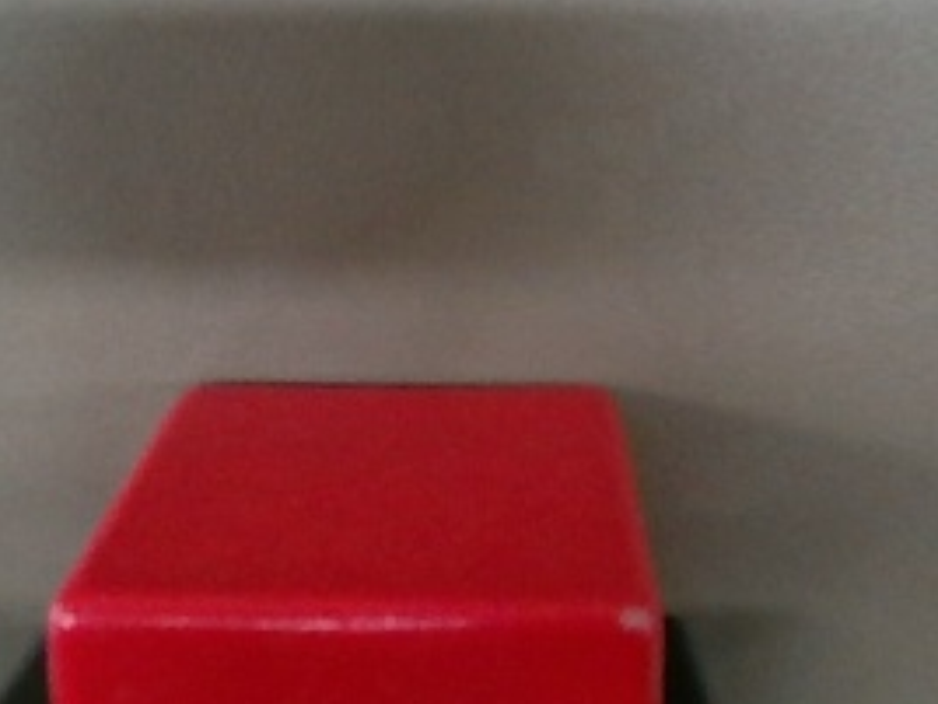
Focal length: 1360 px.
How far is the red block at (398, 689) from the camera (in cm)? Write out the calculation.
Physical span ≈ 5.0 cm
Opposite edges: (54, 689), (659, 689)
Span in the image = 659 - 54 = 605 px
Distance = focal length * physical span / span in the image = 1360 * 5.0 / 605 = 11.2 cm
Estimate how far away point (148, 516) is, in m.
0.124
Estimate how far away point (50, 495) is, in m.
0.155
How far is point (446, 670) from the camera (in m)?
0.111
